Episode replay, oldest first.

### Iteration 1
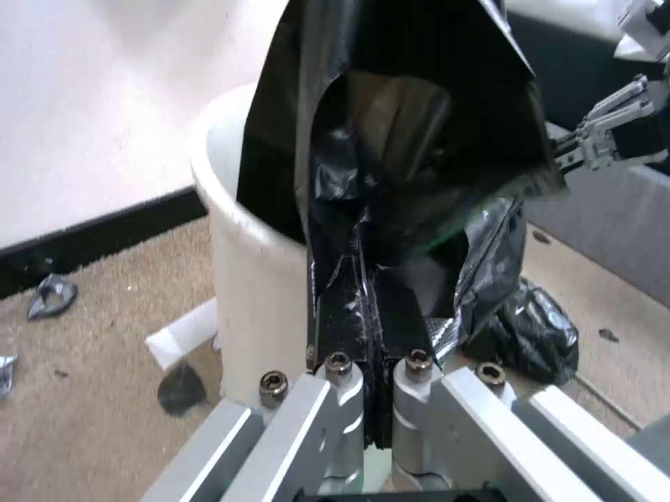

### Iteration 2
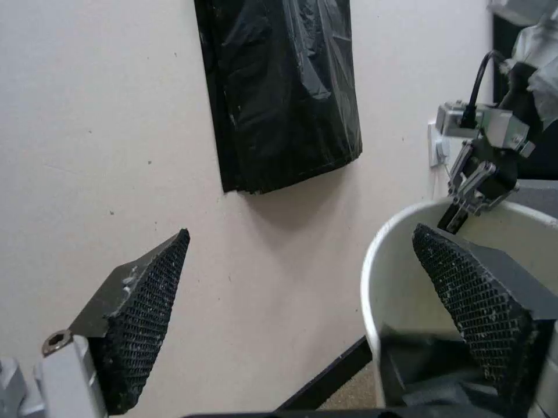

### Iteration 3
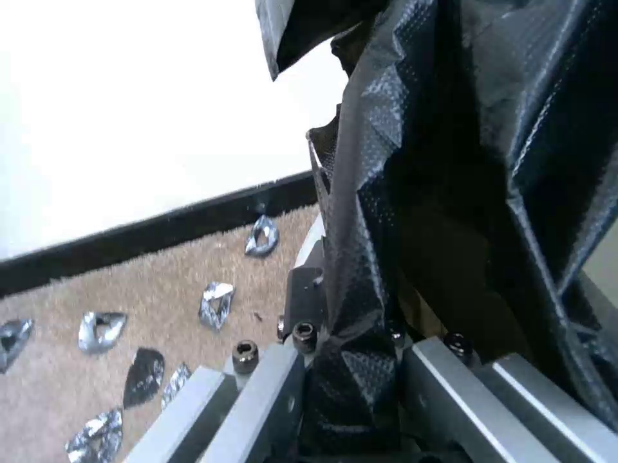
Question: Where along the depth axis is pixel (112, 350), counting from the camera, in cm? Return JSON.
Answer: {"result_cm": 45}

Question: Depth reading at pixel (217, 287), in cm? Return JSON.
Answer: {"result_cm": 49}

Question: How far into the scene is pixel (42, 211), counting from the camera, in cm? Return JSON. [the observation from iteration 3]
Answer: {"result_cm": 45}

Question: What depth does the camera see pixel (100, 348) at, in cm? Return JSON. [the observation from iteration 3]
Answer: {"result_cm": 45}

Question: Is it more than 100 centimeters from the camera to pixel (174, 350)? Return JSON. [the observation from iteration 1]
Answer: {"result": false}

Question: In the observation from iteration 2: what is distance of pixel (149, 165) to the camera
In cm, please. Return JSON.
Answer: {"result_cm": 42}

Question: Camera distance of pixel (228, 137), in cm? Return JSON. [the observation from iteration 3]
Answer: {"result_cm": 46}

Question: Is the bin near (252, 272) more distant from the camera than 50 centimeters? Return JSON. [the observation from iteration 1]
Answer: {"result": false}

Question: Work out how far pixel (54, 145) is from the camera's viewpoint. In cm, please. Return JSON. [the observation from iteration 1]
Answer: {"result_cm": 45}

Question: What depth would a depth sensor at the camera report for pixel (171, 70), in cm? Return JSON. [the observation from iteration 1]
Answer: {"result_cm": 52}

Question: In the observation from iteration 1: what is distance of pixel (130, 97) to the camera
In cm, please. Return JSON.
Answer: {"result_cm": 49}

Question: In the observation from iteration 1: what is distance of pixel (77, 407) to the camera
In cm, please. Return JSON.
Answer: {"result_cm": 39}

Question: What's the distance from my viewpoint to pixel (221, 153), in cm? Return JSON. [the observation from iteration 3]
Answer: {"result_cm": 47}

